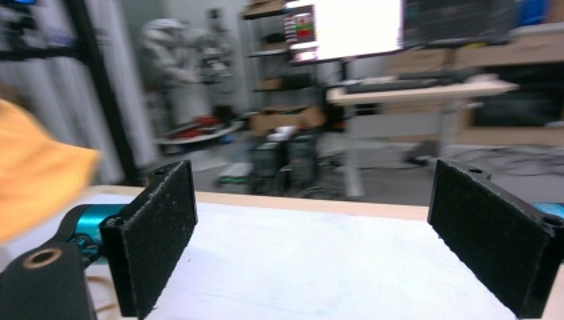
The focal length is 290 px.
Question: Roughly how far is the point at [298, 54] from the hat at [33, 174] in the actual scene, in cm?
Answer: 157.7 cm

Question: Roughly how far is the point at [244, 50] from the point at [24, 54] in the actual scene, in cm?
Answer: 249.3 cm

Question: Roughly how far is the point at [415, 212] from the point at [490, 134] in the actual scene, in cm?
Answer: 222.3 cm

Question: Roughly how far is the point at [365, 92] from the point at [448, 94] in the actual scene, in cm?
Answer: 36.8 cm

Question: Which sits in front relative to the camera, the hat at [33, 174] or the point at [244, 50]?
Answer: the hat at [33, 174]

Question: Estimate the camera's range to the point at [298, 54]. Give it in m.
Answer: 1.666 m

